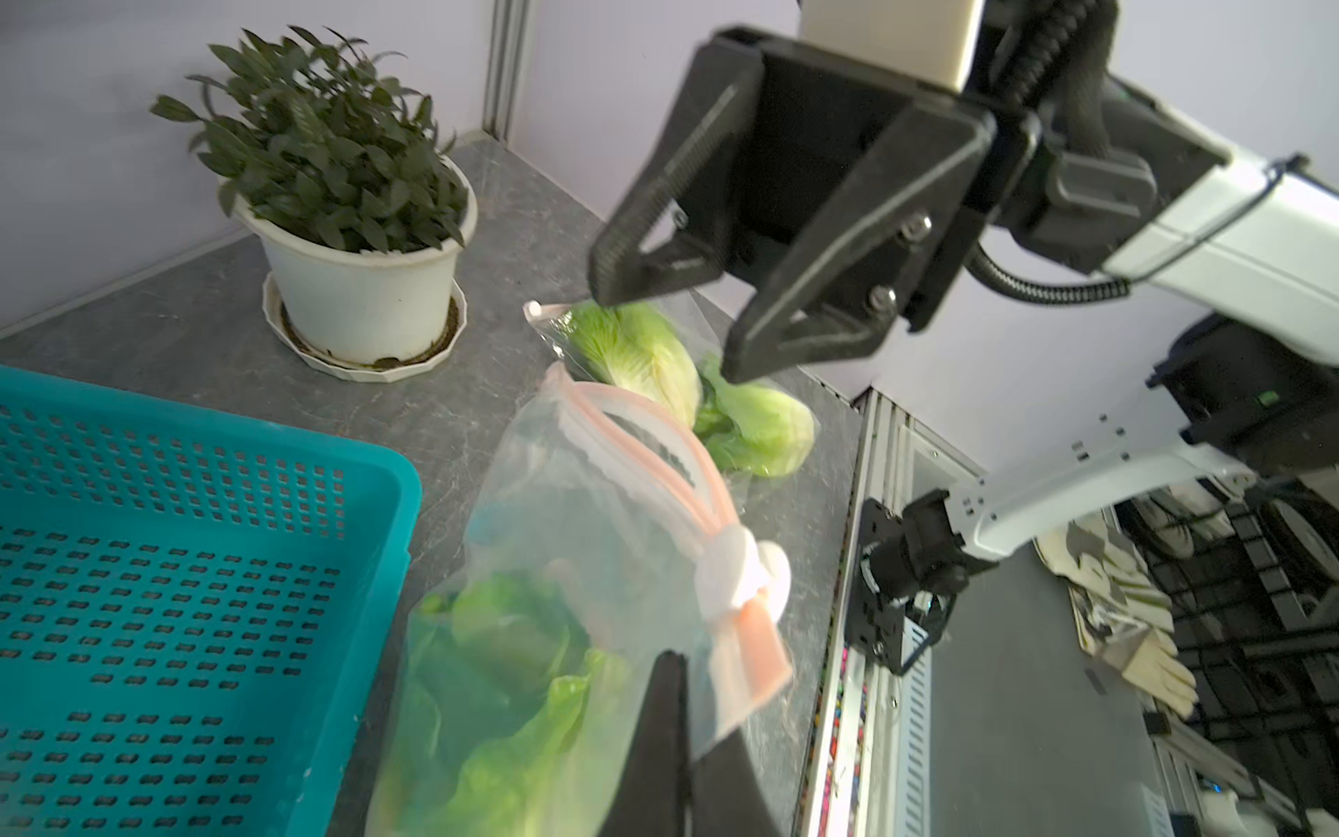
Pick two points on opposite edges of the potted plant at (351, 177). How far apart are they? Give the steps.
Actual span ≈ 14.6 cm
Edge pixels: (260, 237), (436, 123)
Apparent span = √((436 − 260)² + (237 − 123)²) = 210 px
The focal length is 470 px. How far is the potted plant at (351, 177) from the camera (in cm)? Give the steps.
Distance = focal length × actual span / apparent span = 470 × 14.6 / 210 = 32.7 cm
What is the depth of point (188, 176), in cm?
41.6
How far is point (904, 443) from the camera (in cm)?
75.4
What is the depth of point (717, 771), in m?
0.064
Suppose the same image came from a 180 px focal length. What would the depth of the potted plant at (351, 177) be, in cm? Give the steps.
Distance = focal length × actual span / apparent span = 180 × 14.6 / 210 = 12.5 cm
